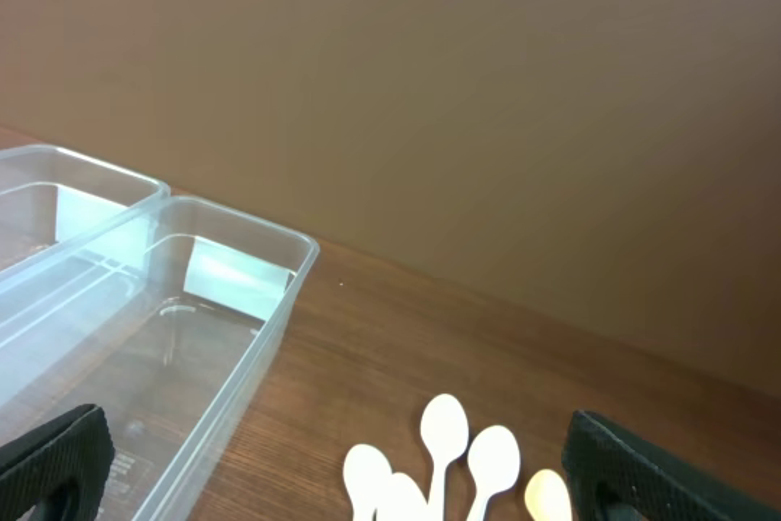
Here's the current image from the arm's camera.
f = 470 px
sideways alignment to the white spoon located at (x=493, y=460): Right by 11.6 cm
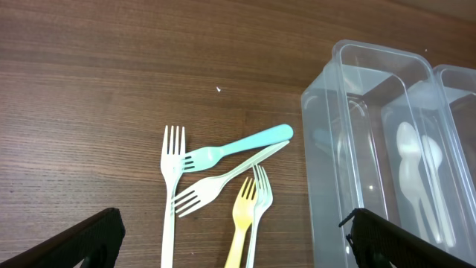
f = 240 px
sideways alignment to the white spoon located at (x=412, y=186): Right by 22.9 cm
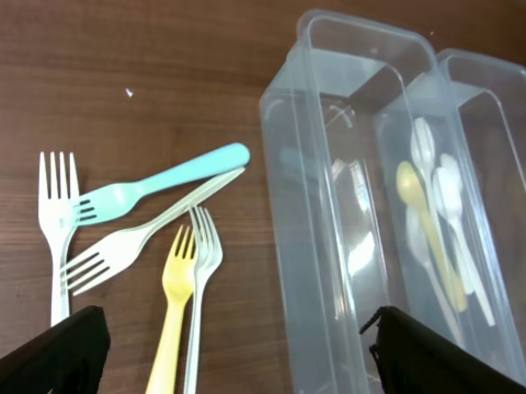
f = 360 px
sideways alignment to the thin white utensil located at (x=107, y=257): Left by 9.5 cm
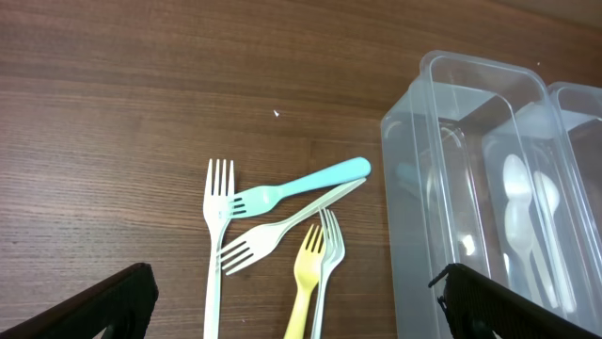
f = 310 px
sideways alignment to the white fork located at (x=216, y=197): Left by 7.5 cm
